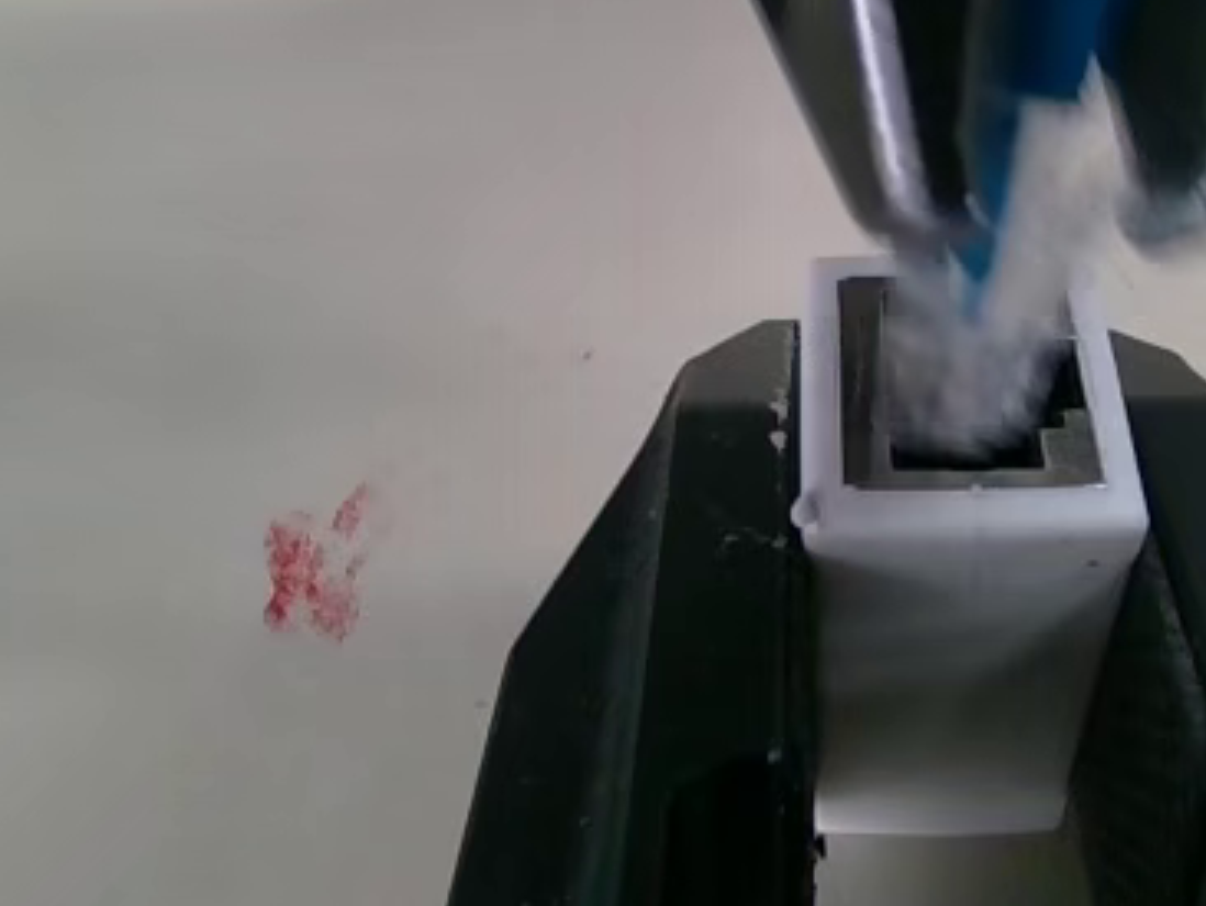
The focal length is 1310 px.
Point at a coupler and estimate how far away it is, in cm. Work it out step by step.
Position in the image: (957, 611)
Opposite edges: (804, 544), (1133, 560)
Span in pixels = sqrt((1133 - 804)^2 + (560 - 544)^2) = 329 px
Actual span: about 1.8 cm
Distance from the camera = focal length * actual span / span in pixels = 1310 * 1.8 / 329 = 7.2 cm
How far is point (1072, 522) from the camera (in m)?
0.068
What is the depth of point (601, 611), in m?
0.065
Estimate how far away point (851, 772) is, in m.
0.080
